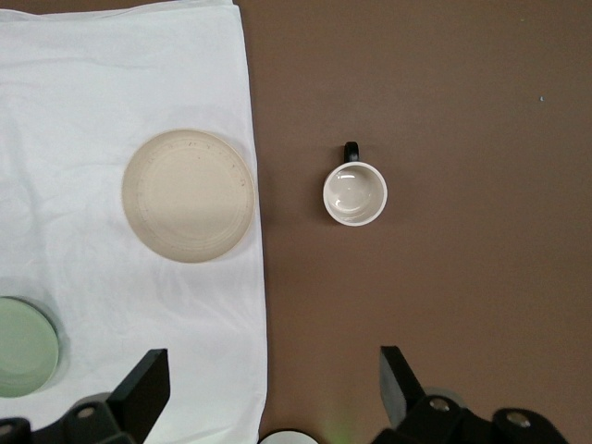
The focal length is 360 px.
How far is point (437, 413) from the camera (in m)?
0.100
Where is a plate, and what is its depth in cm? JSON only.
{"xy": [188, 190], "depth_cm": 61.2}
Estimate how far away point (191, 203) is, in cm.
61.6
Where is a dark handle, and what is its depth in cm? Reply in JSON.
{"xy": [350, 152], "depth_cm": 57.5}
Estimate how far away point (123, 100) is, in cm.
59.3
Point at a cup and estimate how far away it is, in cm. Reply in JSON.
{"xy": [354, 190], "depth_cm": 61.5}
